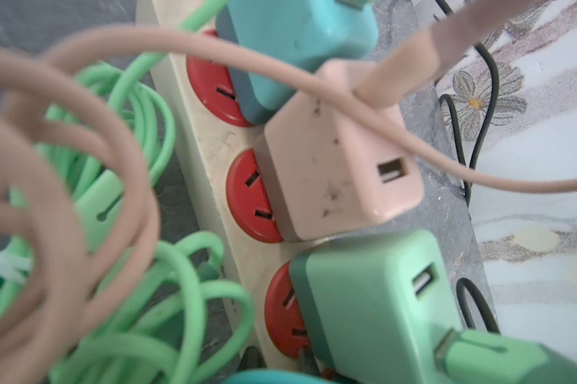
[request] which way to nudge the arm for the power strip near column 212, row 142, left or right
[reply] left
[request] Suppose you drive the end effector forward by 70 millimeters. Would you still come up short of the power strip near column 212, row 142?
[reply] no
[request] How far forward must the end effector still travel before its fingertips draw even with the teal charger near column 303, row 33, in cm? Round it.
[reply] 2
